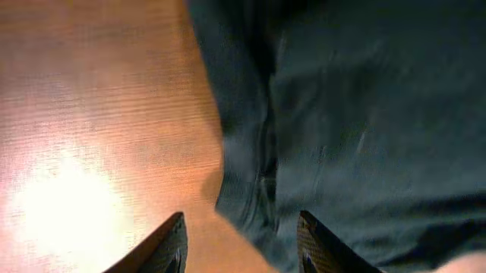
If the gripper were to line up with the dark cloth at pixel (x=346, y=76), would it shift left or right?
right

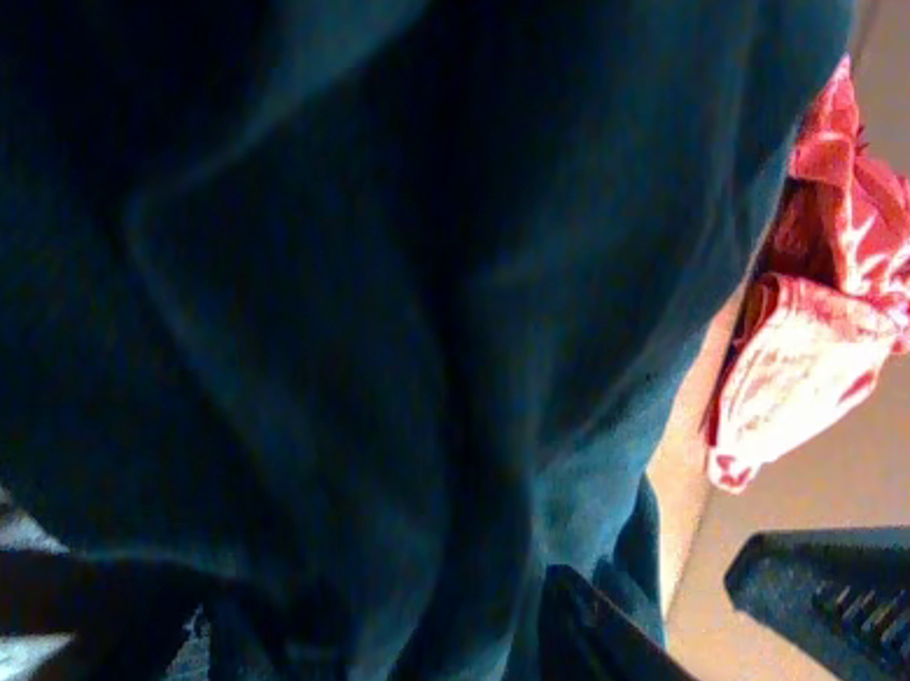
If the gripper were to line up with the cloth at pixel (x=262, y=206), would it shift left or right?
left

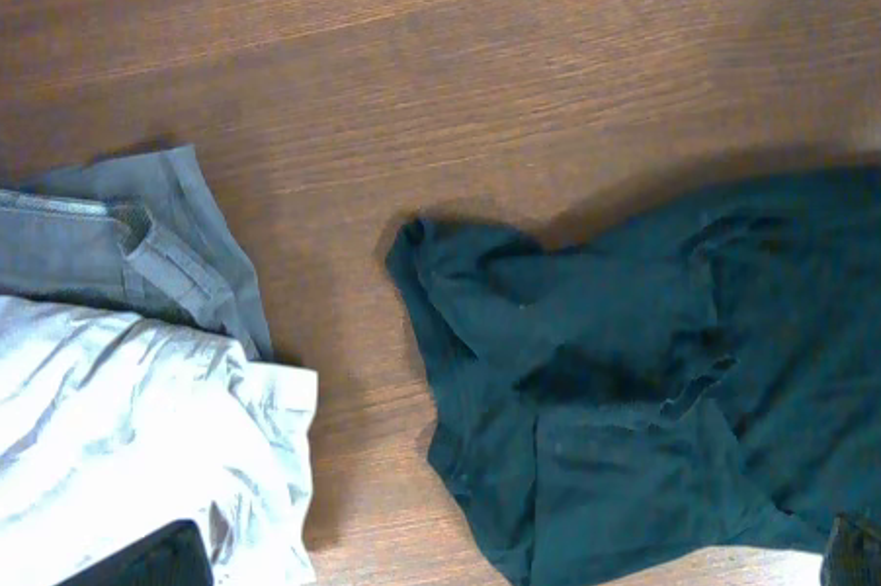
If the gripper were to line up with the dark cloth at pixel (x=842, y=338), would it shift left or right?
right

